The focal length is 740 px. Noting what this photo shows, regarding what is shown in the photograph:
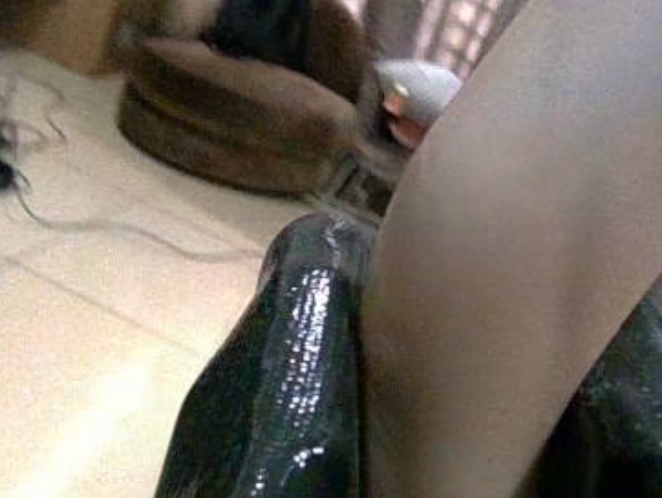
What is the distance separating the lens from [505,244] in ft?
0.188

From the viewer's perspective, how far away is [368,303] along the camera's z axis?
0.222 ft

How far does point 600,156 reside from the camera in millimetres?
55

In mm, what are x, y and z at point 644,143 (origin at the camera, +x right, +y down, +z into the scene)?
(24, -8, 55)

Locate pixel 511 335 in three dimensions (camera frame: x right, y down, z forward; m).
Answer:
(0.014, 0.007, 0.059)

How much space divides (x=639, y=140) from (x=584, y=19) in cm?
1.1

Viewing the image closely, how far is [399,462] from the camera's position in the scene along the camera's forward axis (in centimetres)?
6.8

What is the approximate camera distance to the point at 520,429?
6.2 cm

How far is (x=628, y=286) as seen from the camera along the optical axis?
0.058 meters

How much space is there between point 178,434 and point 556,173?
36 mm

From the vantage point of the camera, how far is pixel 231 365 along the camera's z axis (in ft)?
0.203

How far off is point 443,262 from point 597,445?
0.018m

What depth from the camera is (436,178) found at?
0.061m

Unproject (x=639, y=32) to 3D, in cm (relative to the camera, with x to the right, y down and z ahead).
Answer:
(2.4, -1.7, 5.5)

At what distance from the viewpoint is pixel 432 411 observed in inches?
2.52
